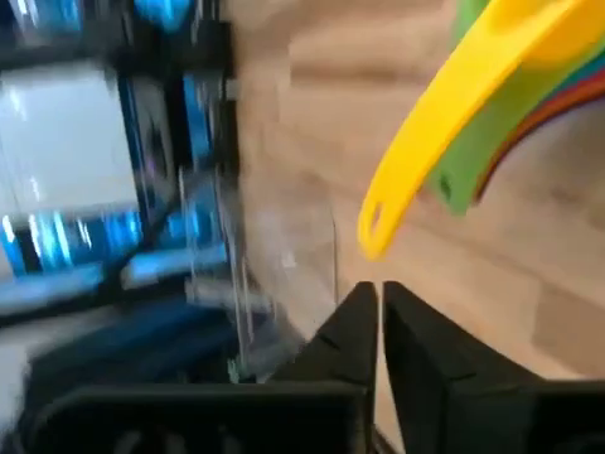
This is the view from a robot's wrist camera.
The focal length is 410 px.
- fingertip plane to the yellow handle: 0.022 m
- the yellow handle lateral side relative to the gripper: Right
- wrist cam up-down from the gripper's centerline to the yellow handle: 0.064 m up
